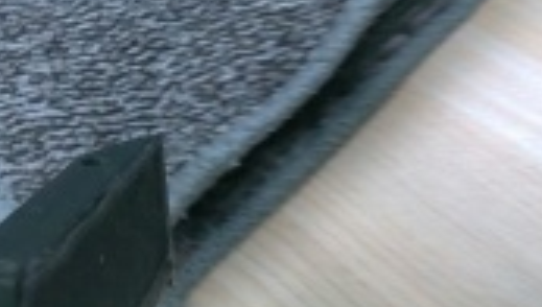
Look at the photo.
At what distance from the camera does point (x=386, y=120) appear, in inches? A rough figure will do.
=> 6 inches
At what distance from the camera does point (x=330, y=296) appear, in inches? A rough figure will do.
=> 5 inches
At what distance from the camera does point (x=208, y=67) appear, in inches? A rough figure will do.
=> 5 inches
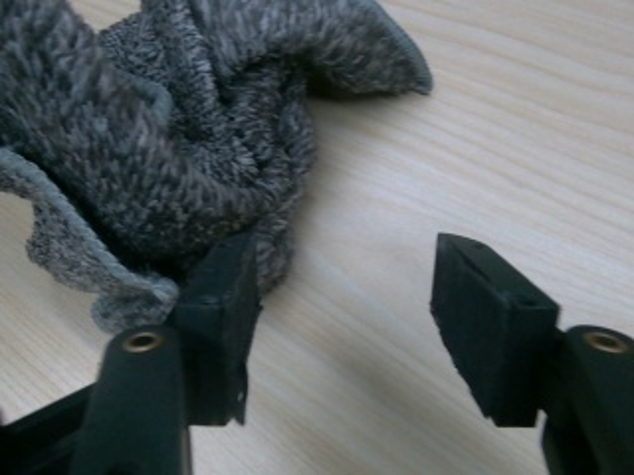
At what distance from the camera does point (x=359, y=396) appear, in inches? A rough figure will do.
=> 5 inches
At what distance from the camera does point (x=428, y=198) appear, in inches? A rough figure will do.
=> 6 inches
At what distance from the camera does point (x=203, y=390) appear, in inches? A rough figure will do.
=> 3 inches
